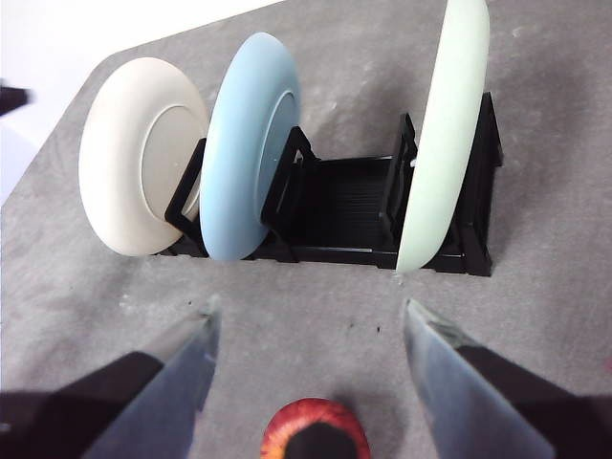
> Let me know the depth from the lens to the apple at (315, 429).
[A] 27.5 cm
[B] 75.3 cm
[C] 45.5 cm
A
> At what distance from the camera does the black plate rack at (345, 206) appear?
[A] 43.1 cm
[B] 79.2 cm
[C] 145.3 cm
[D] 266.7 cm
A
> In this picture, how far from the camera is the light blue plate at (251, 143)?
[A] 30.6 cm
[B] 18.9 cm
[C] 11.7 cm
A
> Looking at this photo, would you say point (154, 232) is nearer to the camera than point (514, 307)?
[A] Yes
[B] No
B
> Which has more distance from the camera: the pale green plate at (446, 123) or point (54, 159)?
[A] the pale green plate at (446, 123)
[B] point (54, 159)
B
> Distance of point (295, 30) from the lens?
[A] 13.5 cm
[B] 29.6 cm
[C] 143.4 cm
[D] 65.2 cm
D
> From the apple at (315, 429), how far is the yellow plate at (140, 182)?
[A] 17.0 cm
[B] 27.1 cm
B
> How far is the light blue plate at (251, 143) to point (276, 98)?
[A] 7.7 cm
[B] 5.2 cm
B
